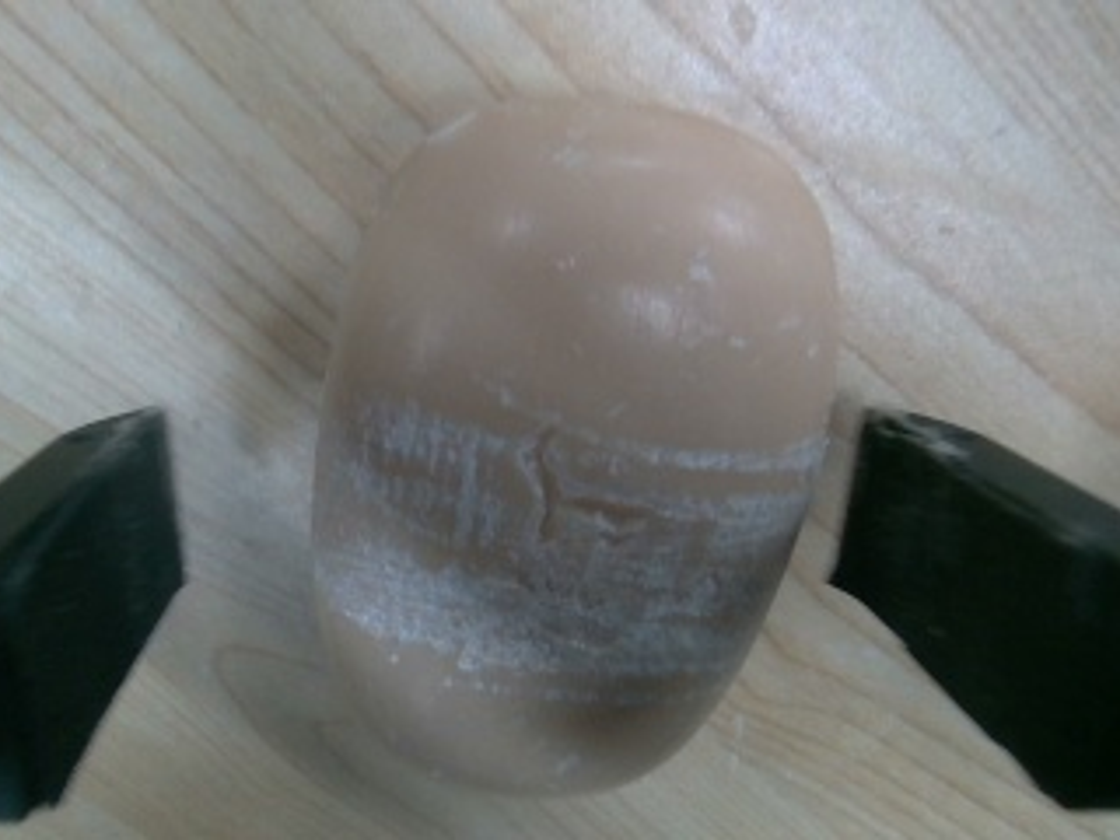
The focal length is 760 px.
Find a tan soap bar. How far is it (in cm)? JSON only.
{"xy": [575, 439], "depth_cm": 7.4}
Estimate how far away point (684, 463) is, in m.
0.076
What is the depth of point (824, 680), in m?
0.120
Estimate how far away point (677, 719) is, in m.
0.088
